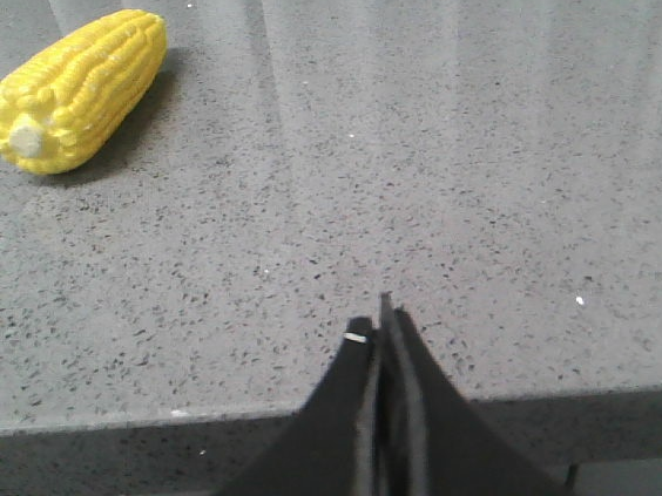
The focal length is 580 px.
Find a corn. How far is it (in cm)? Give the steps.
Position in the image: (66, 100)
Edges: (52, 46), (113, 130)
Size in the image = √((113 - 52)² + (130 - 46)²) = 104 px
True size ≈ 5.0 cm
Depth = focal length · true size / size in the image = 580 · 5.0 / 104 = 27.9 cm
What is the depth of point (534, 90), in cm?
33.4
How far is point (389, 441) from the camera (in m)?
0.09
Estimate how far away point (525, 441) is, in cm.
17.5
